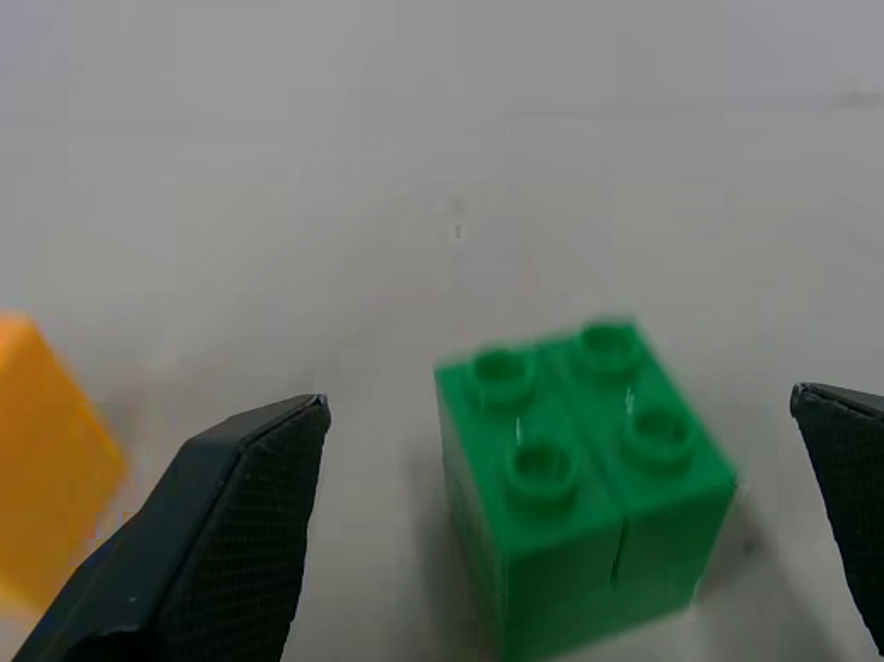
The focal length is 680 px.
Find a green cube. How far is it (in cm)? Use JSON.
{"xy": [577, 480], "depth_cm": 9.0}
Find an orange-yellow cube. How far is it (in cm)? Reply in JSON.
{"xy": [19, 463], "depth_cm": 10.7}
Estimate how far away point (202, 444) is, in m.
0.074
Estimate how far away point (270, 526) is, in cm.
7.7
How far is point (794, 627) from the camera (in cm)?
10.9
